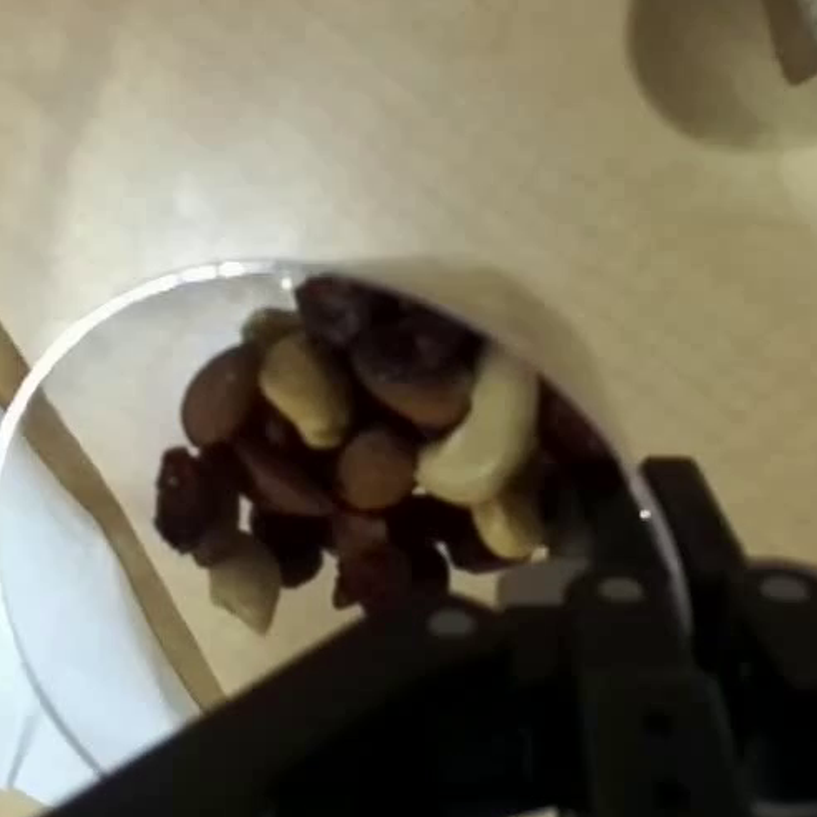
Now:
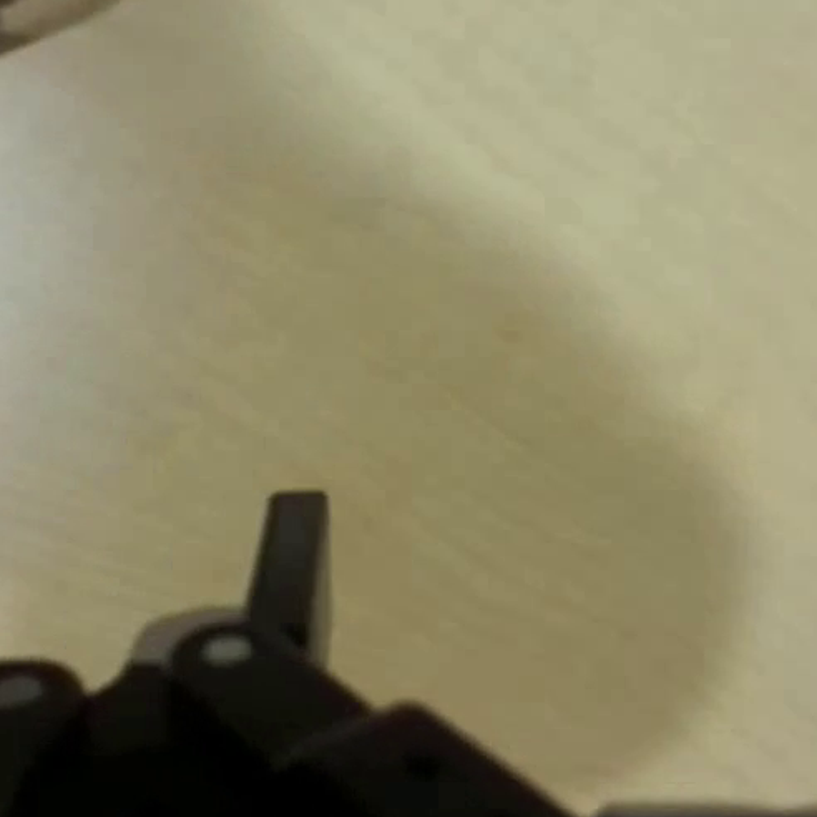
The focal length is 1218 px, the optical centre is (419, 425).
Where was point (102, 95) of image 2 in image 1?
[771, 286]
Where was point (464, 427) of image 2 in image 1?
out of view
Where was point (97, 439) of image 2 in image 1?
hidden
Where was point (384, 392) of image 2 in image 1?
out of view
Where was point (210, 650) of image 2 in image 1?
on the gripper
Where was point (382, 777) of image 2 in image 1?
on the gripper
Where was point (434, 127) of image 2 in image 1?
out of view
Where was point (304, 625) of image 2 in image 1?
on the gripper
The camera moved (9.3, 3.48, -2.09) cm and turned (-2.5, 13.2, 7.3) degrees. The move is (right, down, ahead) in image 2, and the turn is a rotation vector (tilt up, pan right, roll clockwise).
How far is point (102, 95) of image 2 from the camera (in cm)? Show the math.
Same point in image 1: (771, 286)
Lens distortion: small
Corrected for the turn = (771, 286) rotated by (2.5, -13.2, -7.3) degrees = (460, 213)
Parallax in x = 460 - 102 = 358 px
Pixels from centre = 460 - 419 = 41 px
Depth = (focal length × move right - pixels from centre × move ahead) / parallax = (1218 × 9.3 - 41 × (-2.09)) / 358 = (11327.4 - (-85.69)) / 358 = 11413.09 / 358 = 31.9 cm
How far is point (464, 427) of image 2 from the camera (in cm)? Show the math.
Same point in image 1: out of view, so can't triangulate
Depth by eye ≈ 37.8 cm
